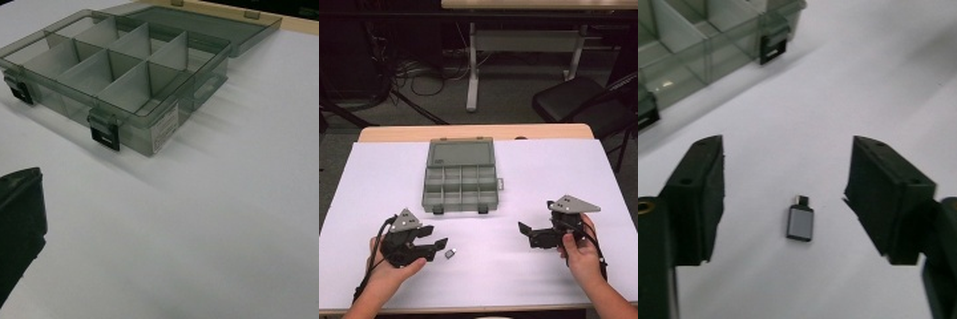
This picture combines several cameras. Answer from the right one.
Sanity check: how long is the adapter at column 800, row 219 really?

The physical length of the adapter at column 800, row 219 comes to roughly 0.026 metres.

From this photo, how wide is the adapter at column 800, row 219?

Side to side, the width of the adapter at column 800, row 219 is about 0.015 metres.

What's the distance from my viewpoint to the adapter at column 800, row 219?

From the lens, the adapter at column 800, row 219 is about 0.166 metres away.

